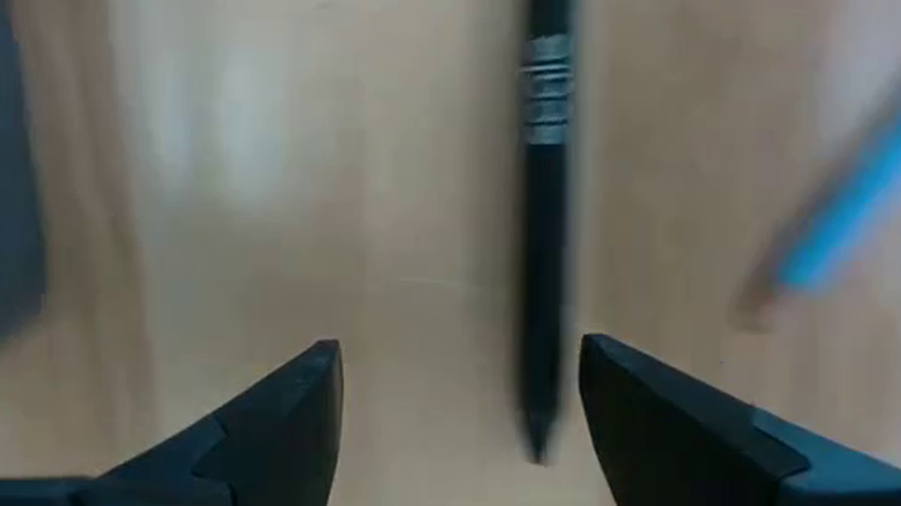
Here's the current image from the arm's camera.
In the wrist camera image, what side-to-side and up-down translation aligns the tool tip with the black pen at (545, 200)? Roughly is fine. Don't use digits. right two centimetres and up three centimetres
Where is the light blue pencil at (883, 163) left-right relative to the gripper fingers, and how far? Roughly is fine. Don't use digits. right eight centimetres
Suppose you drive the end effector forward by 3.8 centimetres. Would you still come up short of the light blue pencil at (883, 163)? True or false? false
